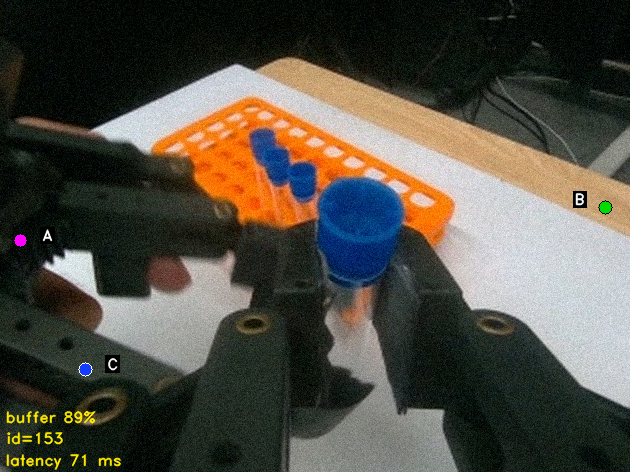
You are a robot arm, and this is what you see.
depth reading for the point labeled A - 0.116 m
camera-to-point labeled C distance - 0.077 m
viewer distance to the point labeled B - 0.395 m
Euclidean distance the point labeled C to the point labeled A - 0.060 m
